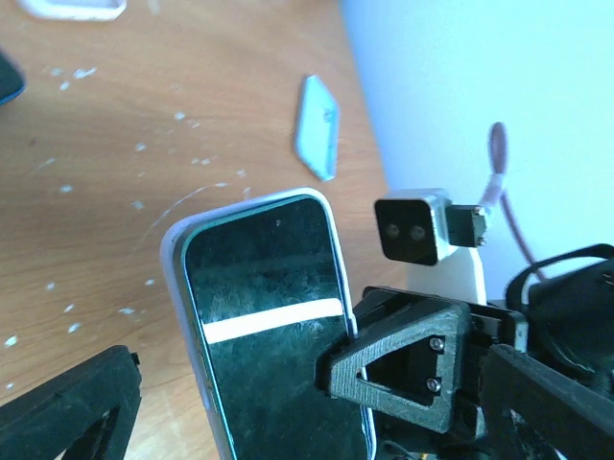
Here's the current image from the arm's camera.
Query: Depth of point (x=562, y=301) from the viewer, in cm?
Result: 22.9 cm
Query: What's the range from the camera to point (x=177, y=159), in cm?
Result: 30.8 cm
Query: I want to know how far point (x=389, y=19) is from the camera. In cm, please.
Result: 74.1 cm
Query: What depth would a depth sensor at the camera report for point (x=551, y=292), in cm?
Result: 23.7 cm
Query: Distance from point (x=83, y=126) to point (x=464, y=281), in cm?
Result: 26.1 cm
